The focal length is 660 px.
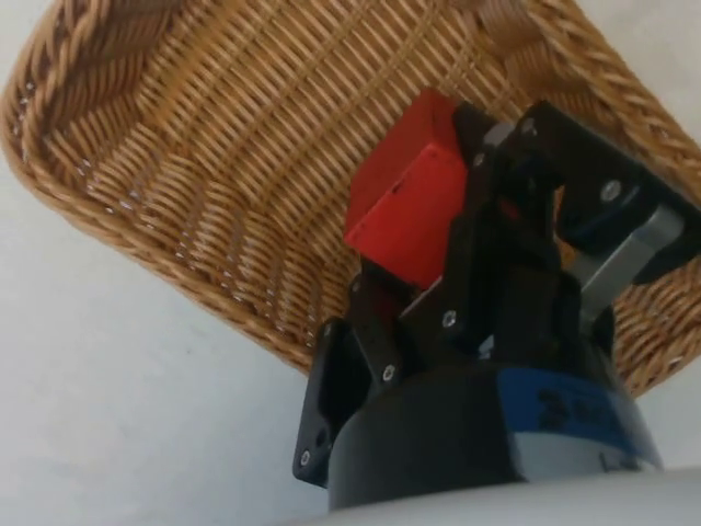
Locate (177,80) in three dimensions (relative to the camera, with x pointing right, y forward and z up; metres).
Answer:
(-0.075, 0.289, 0.084)

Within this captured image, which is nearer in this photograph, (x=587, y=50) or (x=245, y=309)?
(x=587, y=50)

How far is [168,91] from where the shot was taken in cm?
29.1

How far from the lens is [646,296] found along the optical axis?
0.278 meters

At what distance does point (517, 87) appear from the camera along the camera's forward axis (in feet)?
0.951

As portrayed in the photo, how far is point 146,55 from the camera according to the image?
280 millimetres

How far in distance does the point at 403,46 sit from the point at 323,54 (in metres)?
0.034

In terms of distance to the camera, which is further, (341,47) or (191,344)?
(191,344)

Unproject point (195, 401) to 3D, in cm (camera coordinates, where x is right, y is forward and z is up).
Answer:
(-9.7, 41.4, -7.9)

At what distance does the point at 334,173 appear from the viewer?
1.026ft

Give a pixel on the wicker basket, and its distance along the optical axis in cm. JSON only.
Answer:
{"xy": [164, 132], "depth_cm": 30.3}

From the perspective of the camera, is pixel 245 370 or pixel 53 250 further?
pixel 245 370

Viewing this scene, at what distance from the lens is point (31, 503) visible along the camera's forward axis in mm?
466

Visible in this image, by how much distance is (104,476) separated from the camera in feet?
1.480

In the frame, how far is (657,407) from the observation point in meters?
0.418

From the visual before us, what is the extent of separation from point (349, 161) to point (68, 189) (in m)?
0.121

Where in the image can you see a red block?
[402, 207]

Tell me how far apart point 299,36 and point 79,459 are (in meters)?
0.316

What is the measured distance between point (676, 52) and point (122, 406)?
357mm
